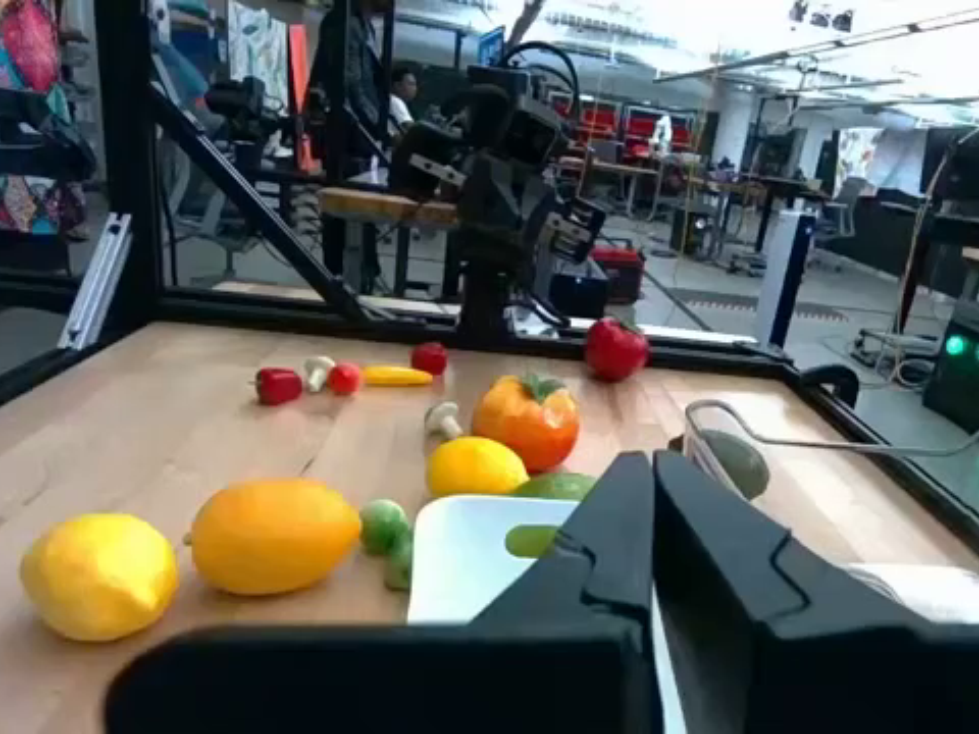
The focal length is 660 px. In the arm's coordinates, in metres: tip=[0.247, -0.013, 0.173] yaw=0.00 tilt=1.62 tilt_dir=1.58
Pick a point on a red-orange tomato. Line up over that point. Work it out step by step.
Red-orange tomato: at (527, 414)
Where the gripper would land: below the image
Gap right in the image ≈ -0.036 m
Gap up in the image ≈ 0.365 m
Image right, in the arm's axes = (cos(yaw), sin(yaw)) = (cos(0.00), sin(0.00)) = (1.000, 0.000)
Image up, in the arm's axes = (-sin(yaw), cos(yaw)) = (0.000, 1.000)
Move = gap right × image right + gap up × image up = -0.036 × (1.000, 0.000) + 0.365 × (0.000, 1.000) = (-0.036, 0.365) m
Target = tip + move = (0.247, -0.013) + (-0.036, 0.365) = (0.211, 0.352) m
Length of the move = √((-0.036)² + 0.365²) = 0.367 m
Lined up already (within 0.02 m)? 0.367 ≥ 0.02, so no
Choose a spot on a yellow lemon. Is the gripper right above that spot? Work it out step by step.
Yellow lemon: at (100, 580)
Where the gripper would land: below the image
Gap right in the image ≈ -0.211 m
Gap up in the image ≈ 0.157 m
Image right, in the arm's axes = (cos(yaw), sin(yaw)) = (cos(0.00), sin(0.00)) = (1.000, 0.000)
Image up, in the arm's axes = (-sin(yaw), cos(yaw)) = (0.000, 1.000)
Move = gap right × image right + gap up × image up = -0.211 × (1.000, 0.000) + 0.157 × (0.000, 1.000) = (-0.211, 0.157) m
Target = tip + move = (0.247, -0.013) + (-0.211, 0.157) = (0.036, 0.144) m
Length of the move = √((-0.211)² + 0.157²) = 0.263 m
Lined up (within 0.02 m)? 0.263 ≥ 0.02, so no
